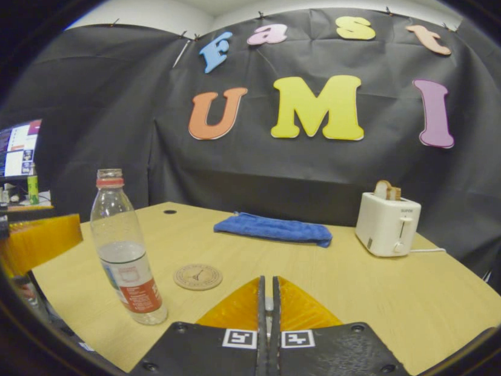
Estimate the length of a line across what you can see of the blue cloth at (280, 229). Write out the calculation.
True span ≈ 34.9 cm
Edge pixels: (221, 221), (332, 237)
Apparent span = sqrt((332 - 221)^2 + (237 - 221)^2) = 112 px
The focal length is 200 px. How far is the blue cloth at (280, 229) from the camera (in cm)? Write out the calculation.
Depth = focal length * true span / apparent span = 200 * 34.9 / 112 = 62.3 cm
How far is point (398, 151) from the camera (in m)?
0.576
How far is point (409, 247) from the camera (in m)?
0.429
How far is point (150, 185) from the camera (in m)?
1.174
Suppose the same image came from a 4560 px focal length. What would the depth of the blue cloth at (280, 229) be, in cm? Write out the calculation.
Depth = focal length * true span / apparent span = 4560 * 34.9 / 112 = 1420.9 cm
